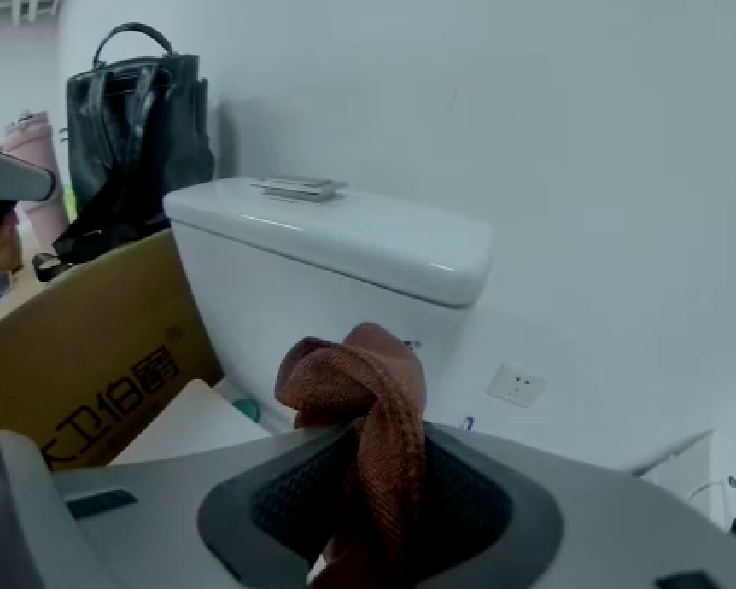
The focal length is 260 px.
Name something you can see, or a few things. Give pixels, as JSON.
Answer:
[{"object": "cardboard box", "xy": [79, 354]}]

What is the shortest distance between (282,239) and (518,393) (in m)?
0.439

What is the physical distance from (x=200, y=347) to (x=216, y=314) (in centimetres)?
22.0

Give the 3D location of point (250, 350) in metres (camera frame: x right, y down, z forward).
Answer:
(-0.150, 0.071, 0.310)

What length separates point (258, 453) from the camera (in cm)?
7.5

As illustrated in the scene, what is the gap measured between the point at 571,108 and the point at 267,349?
1.416ft

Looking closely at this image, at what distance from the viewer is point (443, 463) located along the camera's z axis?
0.078 meters

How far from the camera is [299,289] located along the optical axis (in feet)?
0.655

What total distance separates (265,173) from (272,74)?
0.175 metres

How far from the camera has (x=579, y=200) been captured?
9.06 inches

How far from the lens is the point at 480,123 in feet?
0.813

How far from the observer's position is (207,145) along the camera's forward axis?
395 millimetres

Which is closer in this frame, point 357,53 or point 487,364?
point 357,53

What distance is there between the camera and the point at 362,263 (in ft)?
0.517

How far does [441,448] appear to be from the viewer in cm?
8.0

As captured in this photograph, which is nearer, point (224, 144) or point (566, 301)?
point (566, 301)

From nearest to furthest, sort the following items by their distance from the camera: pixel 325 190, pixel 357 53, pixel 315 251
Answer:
pixel 315 251, pixel 325 190, pixel 357 53

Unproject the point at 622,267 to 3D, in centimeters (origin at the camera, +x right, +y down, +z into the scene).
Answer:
(31.1, -3.3, 23.2)
